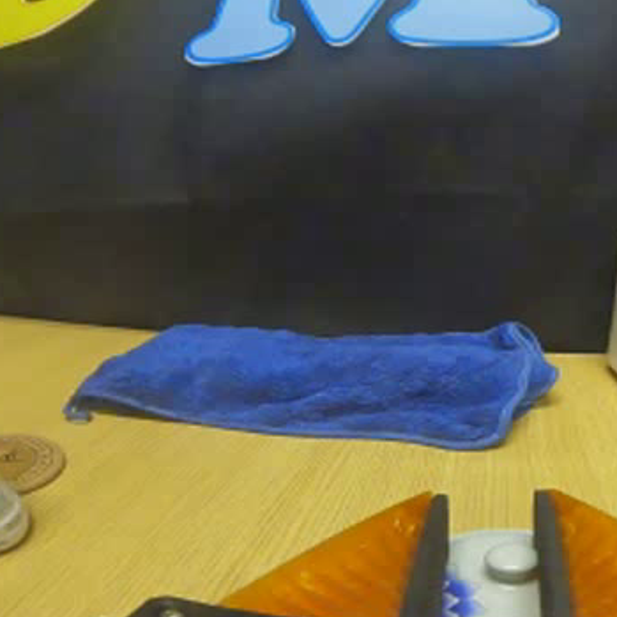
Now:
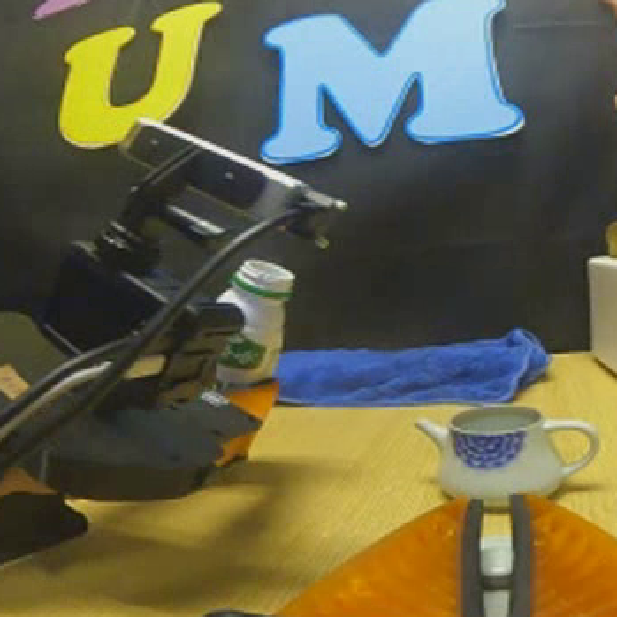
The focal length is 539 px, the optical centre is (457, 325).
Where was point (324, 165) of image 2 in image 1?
[266, 68]
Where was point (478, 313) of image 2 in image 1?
[456, 297]
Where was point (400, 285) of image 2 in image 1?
[351, 242]
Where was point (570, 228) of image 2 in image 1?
[598, 183]
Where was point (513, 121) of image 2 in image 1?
[544, 29]
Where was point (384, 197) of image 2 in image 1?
[345, 117]
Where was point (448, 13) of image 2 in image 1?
out of view
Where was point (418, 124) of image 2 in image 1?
[407, 22]
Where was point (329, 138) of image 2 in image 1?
[280, 34]
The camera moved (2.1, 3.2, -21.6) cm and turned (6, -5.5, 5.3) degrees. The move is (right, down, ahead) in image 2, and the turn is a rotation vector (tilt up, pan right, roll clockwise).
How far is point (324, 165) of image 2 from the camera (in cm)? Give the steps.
Match in image 1: (266, 68)
Lens distortion: too large to triangulate
Estimated depth ≈ 69.4 cm
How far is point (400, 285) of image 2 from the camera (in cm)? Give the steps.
Match in image 1: (351, 242)
Lens distortion: too large to triangulate
Estimated depth ≈ 72.1 cm
